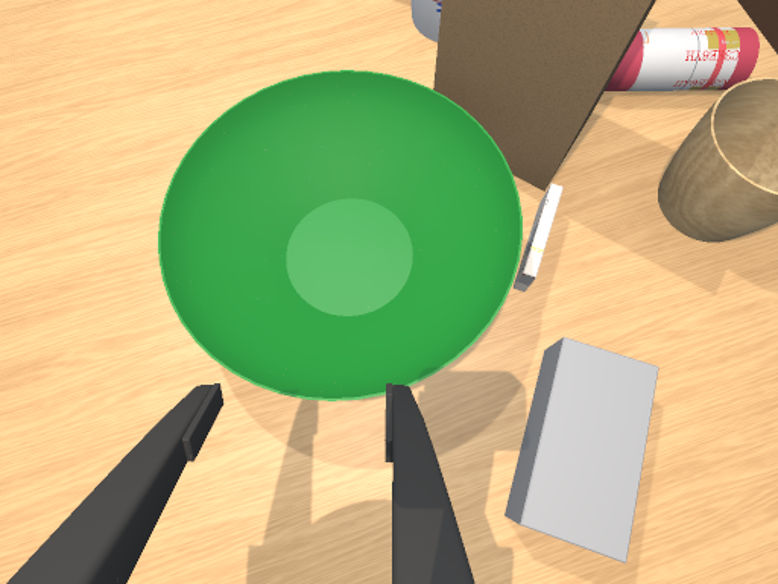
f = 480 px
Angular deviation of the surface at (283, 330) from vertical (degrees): 51
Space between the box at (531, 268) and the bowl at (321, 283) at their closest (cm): 2.9
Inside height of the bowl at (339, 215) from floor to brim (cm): 6.3
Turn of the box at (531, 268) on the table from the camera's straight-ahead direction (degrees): 24
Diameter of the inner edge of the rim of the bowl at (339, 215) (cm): 22.7
